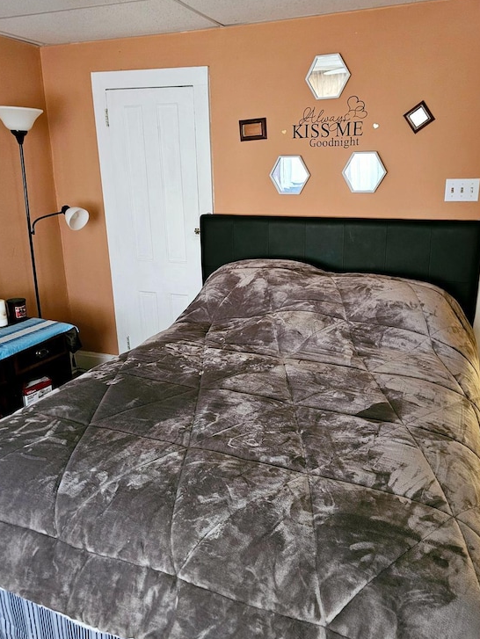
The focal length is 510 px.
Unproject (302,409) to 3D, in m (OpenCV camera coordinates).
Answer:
(0.20, 0.29, 1.66)

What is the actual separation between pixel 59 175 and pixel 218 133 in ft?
3.90

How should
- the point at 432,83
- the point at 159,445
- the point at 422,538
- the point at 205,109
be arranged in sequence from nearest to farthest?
the point at 422,538, the point at 159,445, the point at 432,83, the point at 205,109

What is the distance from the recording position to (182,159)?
3.11 meters

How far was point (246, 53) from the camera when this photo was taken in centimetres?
280

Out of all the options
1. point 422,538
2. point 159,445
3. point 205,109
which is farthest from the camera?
point 205,109

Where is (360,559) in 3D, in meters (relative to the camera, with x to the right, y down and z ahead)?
(0.25, 0.50, 1.06)

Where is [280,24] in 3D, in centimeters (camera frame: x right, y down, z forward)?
(22, -156, 269)

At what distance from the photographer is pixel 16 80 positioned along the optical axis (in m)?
3.11

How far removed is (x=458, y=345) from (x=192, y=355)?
3.66 ft

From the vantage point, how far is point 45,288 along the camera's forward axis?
11.4ft

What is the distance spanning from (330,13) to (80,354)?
2.70 metres

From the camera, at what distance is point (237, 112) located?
2915mm

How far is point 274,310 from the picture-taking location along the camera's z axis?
241cm

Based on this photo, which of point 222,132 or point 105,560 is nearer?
point 105,560

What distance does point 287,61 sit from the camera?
107 inches

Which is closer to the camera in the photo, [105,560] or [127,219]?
[105,560]

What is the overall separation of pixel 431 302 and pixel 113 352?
227 centimetres

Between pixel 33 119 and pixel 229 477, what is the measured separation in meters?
2.45

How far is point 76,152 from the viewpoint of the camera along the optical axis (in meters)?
3.37

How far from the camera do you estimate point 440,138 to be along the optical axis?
99.9 inches

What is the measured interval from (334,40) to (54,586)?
2.65 meters

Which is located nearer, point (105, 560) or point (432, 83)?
point (105, 560)
